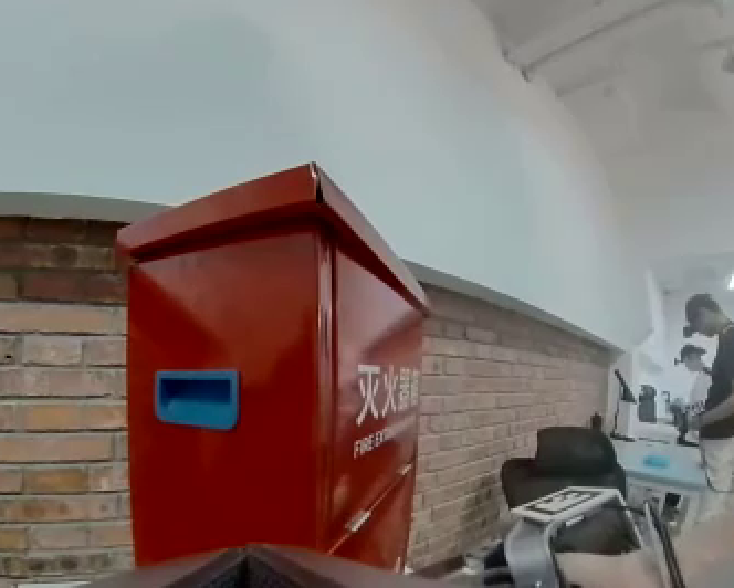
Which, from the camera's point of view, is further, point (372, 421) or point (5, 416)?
point (5, 416)

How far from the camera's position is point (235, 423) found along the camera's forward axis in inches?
6.86

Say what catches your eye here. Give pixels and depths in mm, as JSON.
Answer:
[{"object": "red fire extinguisher box", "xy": [246, 392], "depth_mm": 179}]

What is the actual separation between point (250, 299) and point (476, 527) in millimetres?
1415

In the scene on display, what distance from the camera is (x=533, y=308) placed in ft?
4.304

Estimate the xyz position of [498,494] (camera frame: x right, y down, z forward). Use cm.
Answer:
(60.3, 78.1, 128.6)

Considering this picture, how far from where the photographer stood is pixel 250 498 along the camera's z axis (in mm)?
163

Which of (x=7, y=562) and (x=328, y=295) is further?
(x=7, y=562)

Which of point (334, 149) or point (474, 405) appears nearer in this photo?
point (334, 149)

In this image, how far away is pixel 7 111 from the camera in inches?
12.30

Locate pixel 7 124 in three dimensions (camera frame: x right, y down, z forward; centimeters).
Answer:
(-49.2, -30.9, 31.1)

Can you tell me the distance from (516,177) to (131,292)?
1427mm

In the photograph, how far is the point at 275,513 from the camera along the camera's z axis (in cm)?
15.7

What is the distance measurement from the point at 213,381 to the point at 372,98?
0.870 m

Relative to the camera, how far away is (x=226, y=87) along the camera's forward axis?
58.0cm

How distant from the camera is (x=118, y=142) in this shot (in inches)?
16.83

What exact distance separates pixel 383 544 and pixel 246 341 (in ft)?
0.824

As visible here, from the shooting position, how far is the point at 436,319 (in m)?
1.089
